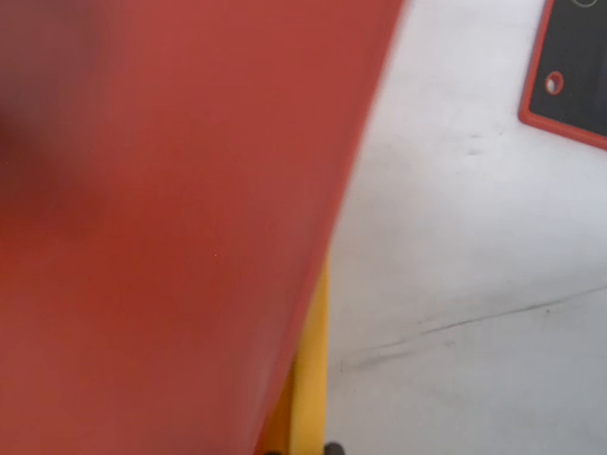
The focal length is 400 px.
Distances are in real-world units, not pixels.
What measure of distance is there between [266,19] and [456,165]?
0.118m

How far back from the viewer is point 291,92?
0.279 ft

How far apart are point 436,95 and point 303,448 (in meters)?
0.164

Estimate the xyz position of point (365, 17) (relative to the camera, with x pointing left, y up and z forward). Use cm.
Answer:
(-1.2, 3.8, 8.1)

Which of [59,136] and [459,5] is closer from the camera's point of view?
[59,136]

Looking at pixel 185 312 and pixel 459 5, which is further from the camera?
pixel 459 5

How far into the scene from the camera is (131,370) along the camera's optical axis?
86 millimetres

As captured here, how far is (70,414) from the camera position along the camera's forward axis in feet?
0.303

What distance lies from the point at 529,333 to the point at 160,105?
0.507 ft

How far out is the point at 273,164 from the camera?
84mm

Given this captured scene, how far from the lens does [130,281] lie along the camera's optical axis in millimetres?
93

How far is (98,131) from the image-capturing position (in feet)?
0.352

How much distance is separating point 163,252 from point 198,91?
36 millimetres

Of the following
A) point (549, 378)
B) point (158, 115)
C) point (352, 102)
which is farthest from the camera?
point (549, 378)

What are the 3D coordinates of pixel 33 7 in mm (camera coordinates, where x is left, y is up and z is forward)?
(81, 61, 120)

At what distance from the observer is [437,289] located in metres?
0.164

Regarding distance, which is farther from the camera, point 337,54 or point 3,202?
point 3,202

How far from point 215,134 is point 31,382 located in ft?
0.256

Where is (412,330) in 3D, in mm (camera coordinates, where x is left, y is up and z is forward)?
(-44, -39, 160)

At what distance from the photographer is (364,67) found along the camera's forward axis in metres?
0.080

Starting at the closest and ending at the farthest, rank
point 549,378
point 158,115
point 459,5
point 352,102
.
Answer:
point 352,102 → point 158,115 → point 549,378 → point 459,5

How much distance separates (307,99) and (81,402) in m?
0.084

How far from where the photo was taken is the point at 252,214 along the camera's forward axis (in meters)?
0.083
